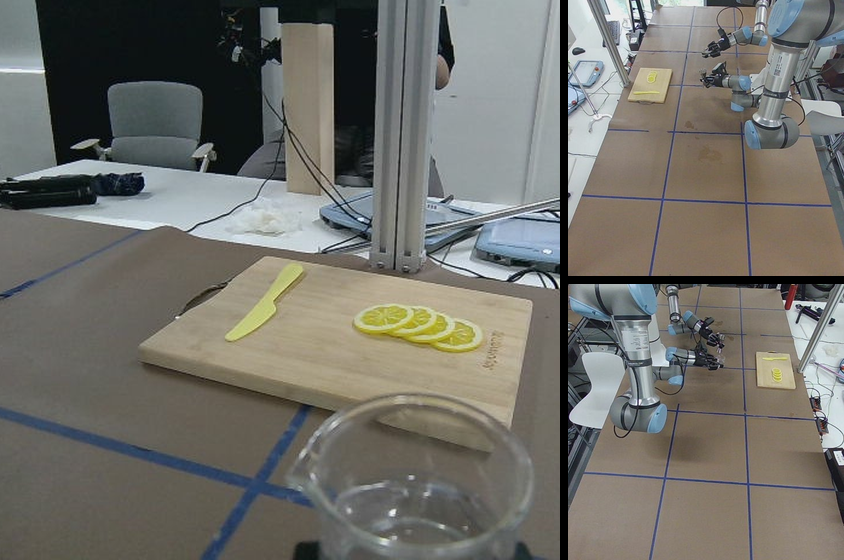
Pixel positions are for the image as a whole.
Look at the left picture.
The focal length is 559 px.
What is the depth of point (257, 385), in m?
0.473
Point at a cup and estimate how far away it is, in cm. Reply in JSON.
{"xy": [411, 493], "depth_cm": 14.7}
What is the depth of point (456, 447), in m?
0.146
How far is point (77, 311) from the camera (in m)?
0.604
